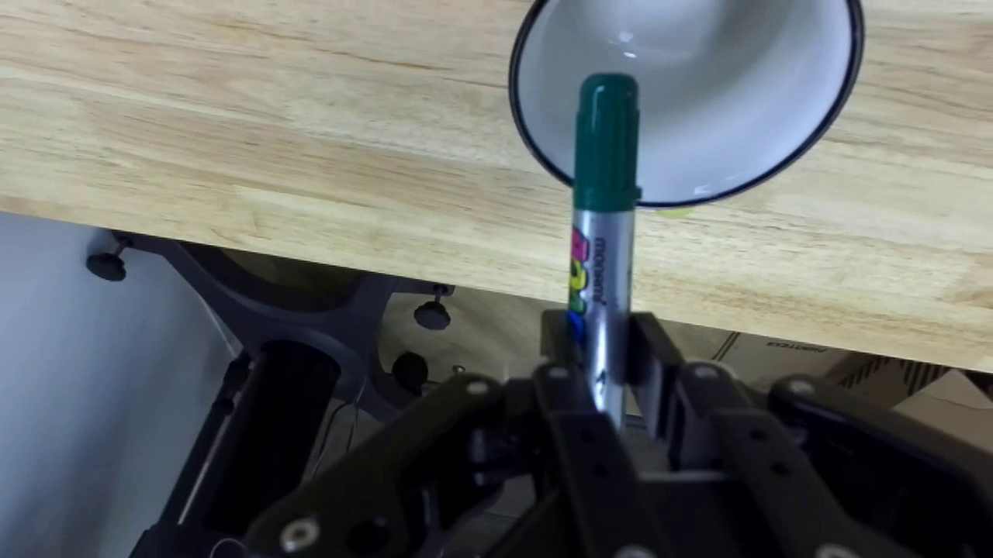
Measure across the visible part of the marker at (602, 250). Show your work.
True size ≈ 1.7 cm
Edges: (571, 249), (632, 252)
Size in pixels = √((632 - 571)² + (252 - 249)²) = 61 px
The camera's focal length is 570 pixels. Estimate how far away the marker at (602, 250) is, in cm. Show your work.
Depth = focal length · true size / size in pixels = 570 · 1.7 / 61 = 15.9 cm
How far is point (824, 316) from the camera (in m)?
0.383
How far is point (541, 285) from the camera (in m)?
0.398
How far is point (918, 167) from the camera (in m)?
0.277
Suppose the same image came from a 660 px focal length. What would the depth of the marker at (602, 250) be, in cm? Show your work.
Depth = focal length · true size / size in pixels = 660 · 1.7 / 61 = 18.4 cm
